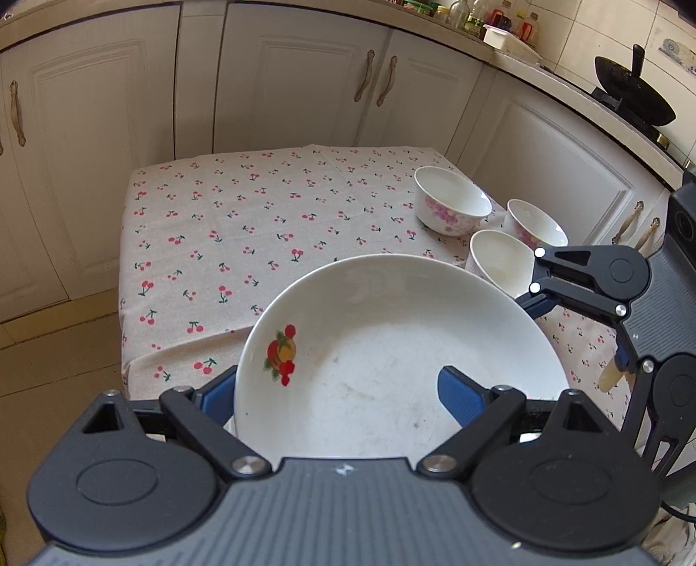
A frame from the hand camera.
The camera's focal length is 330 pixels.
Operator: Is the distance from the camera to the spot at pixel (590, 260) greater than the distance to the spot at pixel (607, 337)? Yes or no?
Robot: No
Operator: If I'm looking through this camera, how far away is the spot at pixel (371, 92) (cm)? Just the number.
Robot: 69.4
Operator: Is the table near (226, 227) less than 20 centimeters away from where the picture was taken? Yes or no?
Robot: No
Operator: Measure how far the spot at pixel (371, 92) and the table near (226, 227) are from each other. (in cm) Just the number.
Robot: 59.7
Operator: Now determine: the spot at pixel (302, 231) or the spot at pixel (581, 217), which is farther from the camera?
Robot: spot at pixel (581, 217)
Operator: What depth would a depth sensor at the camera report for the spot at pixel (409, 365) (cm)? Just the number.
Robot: 17.9
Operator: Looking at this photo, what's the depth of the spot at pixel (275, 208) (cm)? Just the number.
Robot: 36.0
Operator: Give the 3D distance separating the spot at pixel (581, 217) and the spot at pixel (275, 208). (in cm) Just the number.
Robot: 77.1
